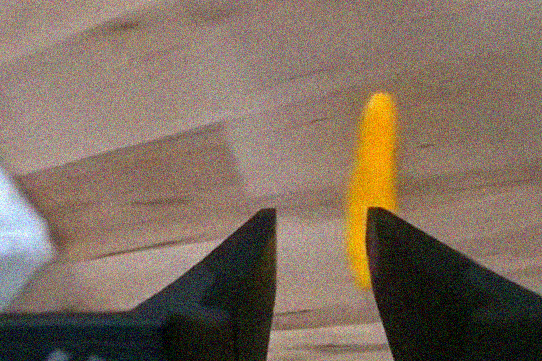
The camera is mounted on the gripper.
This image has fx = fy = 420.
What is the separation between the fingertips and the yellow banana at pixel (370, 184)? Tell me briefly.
2.9 cm from the fingertips.
